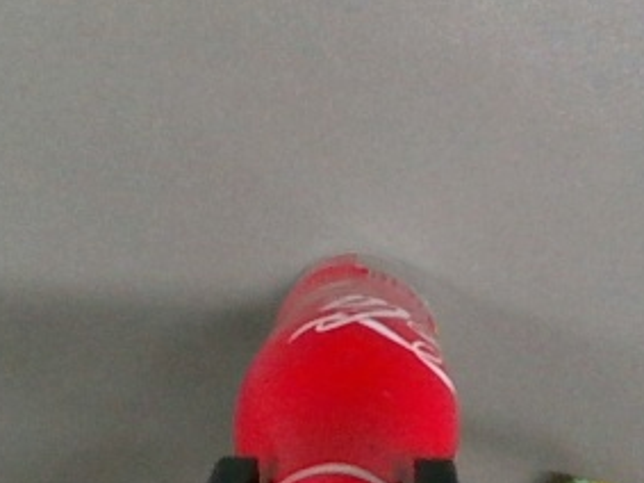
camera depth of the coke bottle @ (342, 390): 17.3 centimeters
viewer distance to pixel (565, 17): 28.8 centimeters
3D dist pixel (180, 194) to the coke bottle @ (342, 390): 14.8 centimeters
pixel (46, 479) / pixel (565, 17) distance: 24.2 centimeters
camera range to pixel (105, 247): 30.8 centimeters
